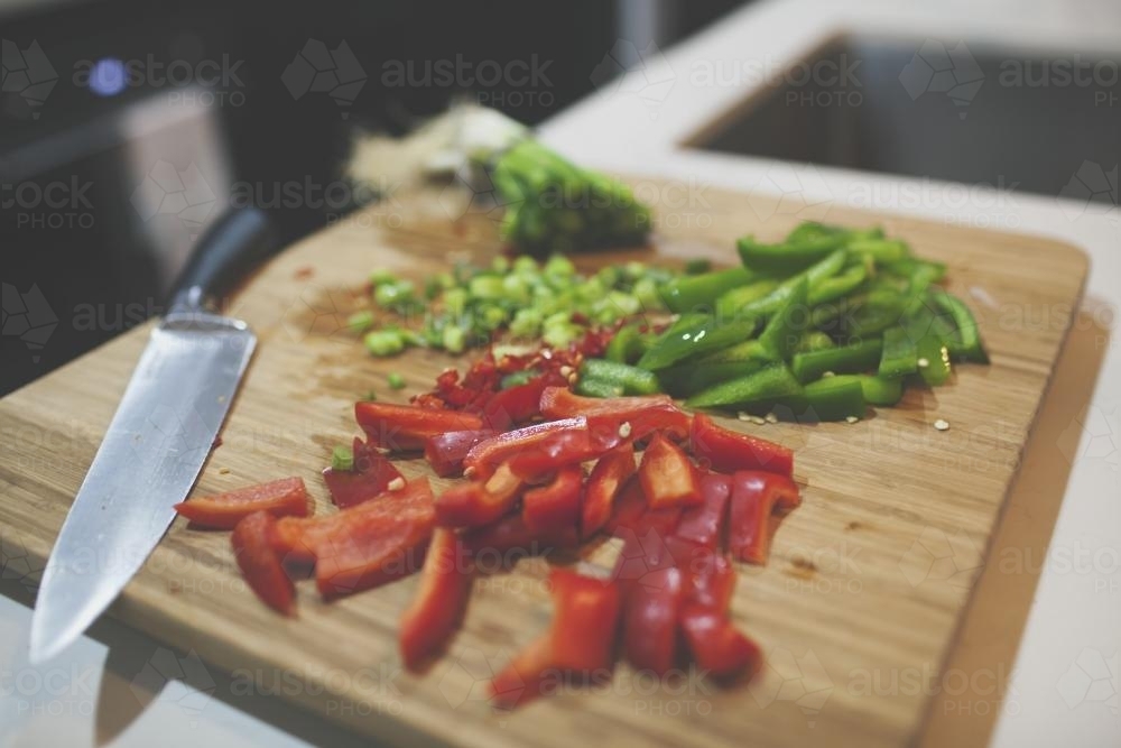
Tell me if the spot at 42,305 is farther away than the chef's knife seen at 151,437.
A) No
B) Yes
B
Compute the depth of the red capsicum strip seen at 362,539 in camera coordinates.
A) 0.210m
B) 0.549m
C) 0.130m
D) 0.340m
B
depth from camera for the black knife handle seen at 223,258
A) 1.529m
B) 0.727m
B
